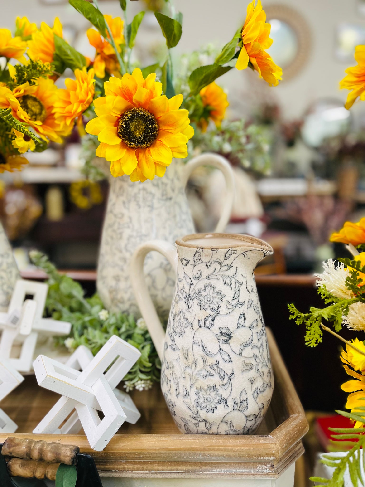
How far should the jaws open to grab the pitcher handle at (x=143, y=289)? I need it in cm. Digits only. 5.0
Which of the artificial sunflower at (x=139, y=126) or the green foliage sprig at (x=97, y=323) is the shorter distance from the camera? artificial sunflower
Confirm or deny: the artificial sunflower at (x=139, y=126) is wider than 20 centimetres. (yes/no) no
